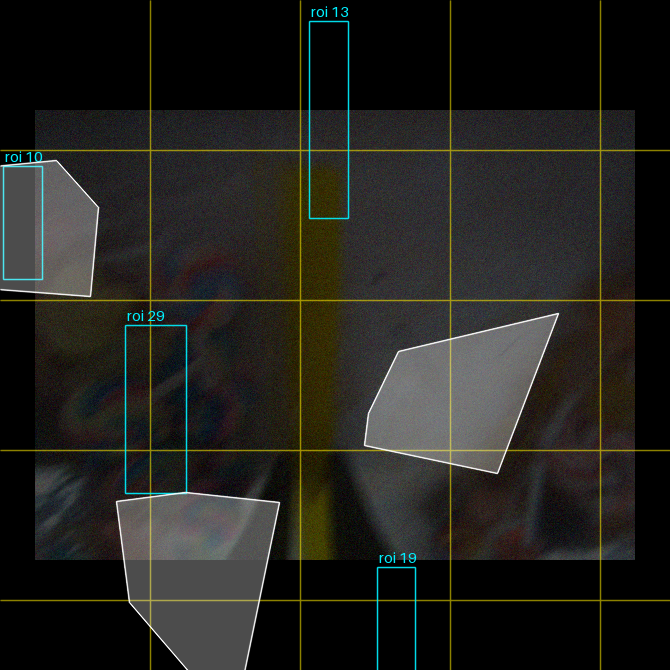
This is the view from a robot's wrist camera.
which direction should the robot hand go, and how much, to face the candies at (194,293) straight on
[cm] The alignment correction needed for the candies at (194,293) in the gripper's own frame is 3.3 centimeters to the left and 6.3 centimeters up.
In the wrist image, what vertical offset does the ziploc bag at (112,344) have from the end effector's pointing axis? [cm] In the gripper frame, the ziploc bag at (112,344)'s up/down displacement from the approach line is 5.2 centimeters up.
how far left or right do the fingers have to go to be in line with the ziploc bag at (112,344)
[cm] Laterally, the ziploc bag at (112,344) lies away from the gripper tips by 5.6 centimeters to the left.
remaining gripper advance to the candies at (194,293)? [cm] Measured along the approach axis, the fingertips are short of the candies at (194,293) by 0.8 centimeters.
